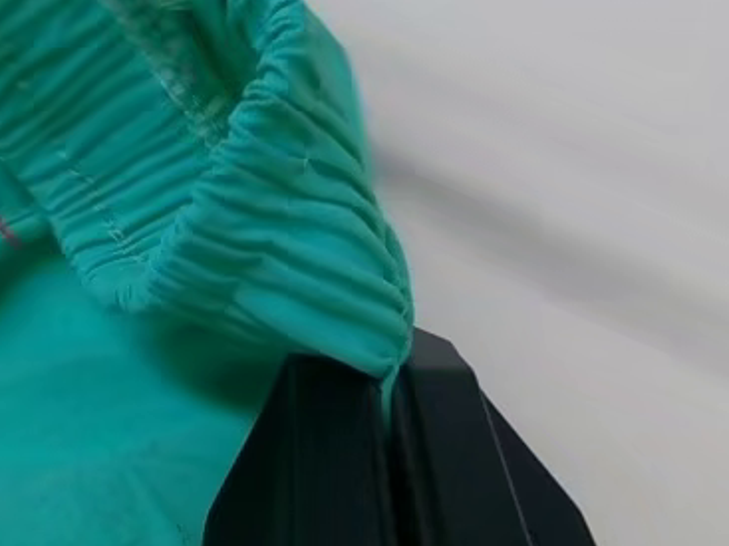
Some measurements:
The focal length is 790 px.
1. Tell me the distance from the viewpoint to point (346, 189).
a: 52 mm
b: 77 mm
b
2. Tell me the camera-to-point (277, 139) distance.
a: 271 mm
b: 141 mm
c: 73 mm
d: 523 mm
c
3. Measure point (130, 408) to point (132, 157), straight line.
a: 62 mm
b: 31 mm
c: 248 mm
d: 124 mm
b
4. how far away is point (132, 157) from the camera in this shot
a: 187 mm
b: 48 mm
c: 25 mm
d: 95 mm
d
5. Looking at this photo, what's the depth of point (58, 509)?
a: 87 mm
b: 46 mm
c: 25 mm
a
